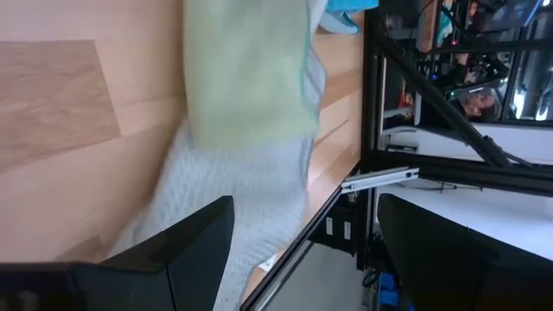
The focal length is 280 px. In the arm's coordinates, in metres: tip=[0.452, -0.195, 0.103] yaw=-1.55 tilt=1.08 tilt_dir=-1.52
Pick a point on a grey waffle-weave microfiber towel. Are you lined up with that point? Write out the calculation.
Grey waffle-weave microfiber towel: pixel (257, 174)
Where the gripper would land, going straight down: (139, 167)
Gap right in the image ≈ 0.103 m
Gap up in the image ≈ -0.038 m
Image right, in the arm's axes = (cos(yaw), sin(yaw)) = (cos(-1.55), sin(-1.55)) = (0.021, -1.000)
Image up, in the arm's axes = (-sin(yaw), cos(yaw)) = (1.000, 0.021)
Move = gap right × image right + gap up × image up = 0.103 × (0.021, -1.000) + (-0.038) × (1.000, 0.021) = (-0.036, -0.104) m
Target = tip + move = (0.452, -0.195) + (-0.036, -0.104) = (0.416, -0.299) m
Length of the move = √((-0.036)² + (-0.104)²) = 0.110 m
Lined up (within 0.02 m)? 0.110 ≥ 0.02, so no
